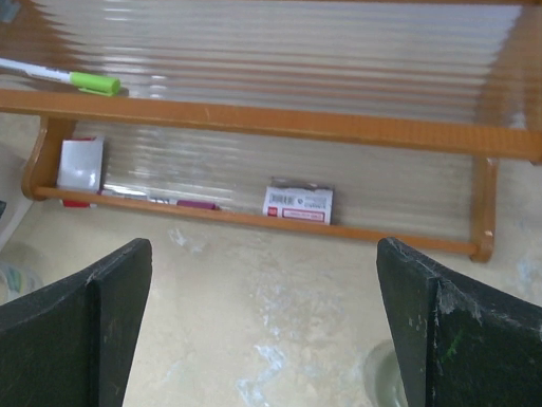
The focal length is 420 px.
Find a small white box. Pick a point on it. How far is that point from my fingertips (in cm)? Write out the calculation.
Where the fingertips would meet: at (263, 245), depth ≈ 15.0 cm
Small white box: at (307, 205), depth ≈ 41.9 cm
Ahead = object depth - fingertip depth = 41.9 - 15.0 = 26.9 cm
Right of the fingertips ≈ 4.2 cm
Down from the fingertips ≈ -1.1 cm
Total distance = √(ahead² + right² + down²) = √(26.9² + 4.2² + (-1.1)²) = 27.2 cm
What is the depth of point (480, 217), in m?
0.382
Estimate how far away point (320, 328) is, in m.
0.402
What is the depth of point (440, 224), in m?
0.413
